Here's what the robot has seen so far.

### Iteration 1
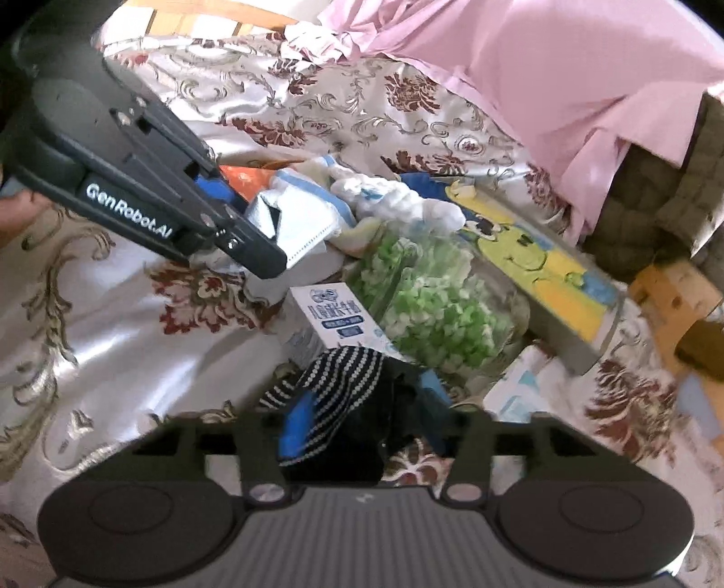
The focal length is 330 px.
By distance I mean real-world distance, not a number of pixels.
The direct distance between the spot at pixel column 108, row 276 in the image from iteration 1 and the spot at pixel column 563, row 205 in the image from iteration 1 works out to 81 centimeters.

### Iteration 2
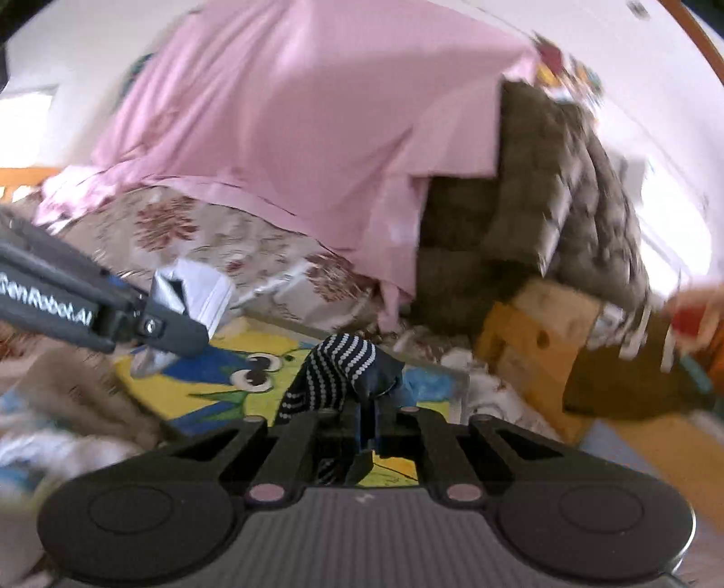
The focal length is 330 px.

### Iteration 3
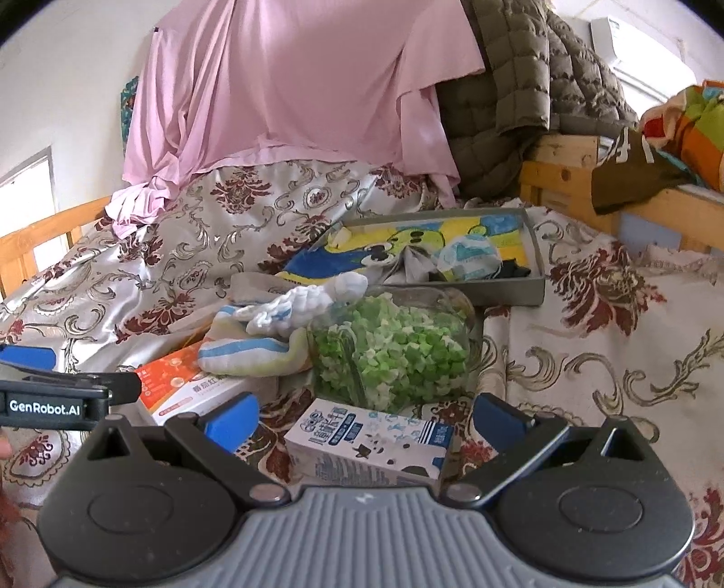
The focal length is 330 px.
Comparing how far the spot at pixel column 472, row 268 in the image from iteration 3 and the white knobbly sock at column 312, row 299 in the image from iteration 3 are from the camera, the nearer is the white knobbly sock at column 312, row 299 in the image from iteration 3.
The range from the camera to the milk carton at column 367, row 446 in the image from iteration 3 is 21 centimeters.
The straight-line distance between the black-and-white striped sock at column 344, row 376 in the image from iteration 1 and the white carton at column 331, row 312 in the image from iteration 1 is 8 centimeters.
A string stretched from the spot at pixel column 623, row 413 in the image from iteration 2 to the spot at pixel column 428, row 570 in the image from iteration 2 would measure 35 centimeters.
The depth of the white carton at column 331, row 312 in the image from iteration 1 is 22 centimeters.
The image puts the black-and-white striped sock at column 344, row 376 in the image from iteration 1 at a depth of 15 centimeters.
